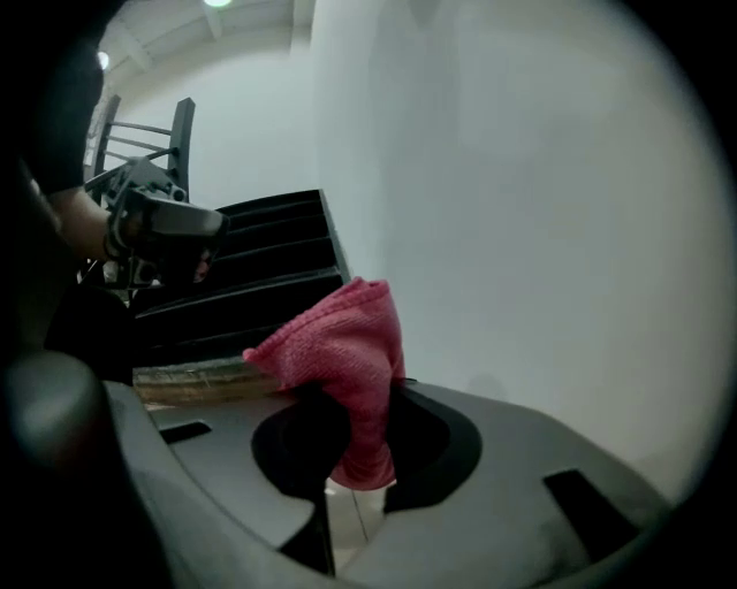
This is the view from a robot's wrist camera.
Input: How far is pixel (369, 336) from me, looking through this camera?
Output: I'd estimate 8.1 cm.
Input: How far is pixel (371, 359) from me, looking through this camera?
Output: I'd estimate 7.6 cm.
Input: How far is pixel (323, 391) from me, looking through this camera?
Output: I'd estimate 7.4 cm.
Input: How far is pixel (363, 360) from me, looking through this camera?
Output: I'd estimate 7.4 cm.
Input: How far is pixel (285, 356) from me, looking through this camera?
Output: I'd estimate 7.3 cm.
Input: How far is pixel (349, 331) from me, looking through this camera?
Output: I'd estimate 7.6 cm.
